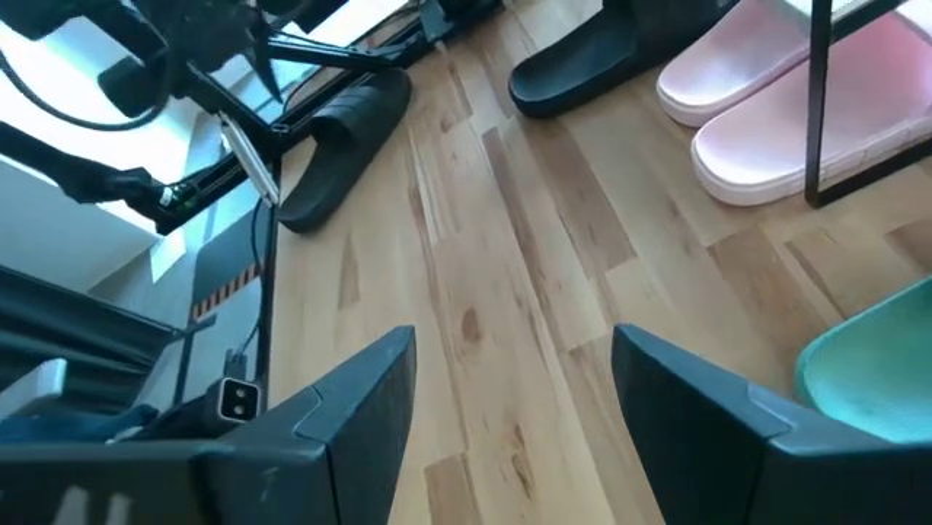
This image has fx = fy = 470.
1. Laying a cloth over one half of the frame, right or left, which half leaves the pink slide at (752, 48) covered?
Right.
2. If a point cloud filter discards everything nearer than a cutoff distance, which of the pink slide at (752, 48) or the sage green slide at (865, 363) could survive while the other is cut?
The pink slide.
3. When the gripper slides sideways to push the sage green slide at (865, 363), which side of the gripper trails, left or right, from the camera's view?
Left.
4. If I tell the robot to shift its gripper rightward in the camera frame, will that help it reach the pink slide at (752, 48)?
Yes.
